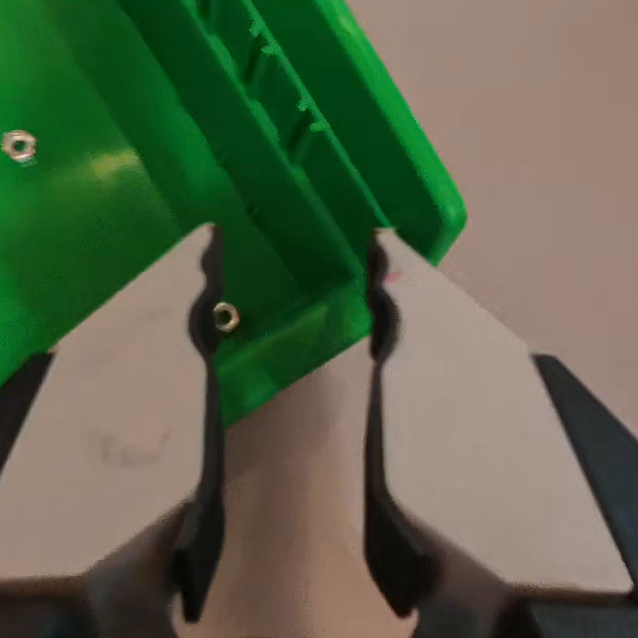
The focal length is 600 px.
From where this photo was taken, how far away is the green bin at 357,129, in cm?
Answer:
~14.4cm
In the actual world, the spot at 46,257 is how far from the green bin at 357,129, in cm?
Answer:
~12.1cm
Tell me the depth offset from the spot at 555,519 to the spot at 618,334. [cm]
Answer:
~18.1cm
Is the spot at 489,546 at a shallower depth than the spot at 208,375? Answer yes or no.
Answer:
Yes
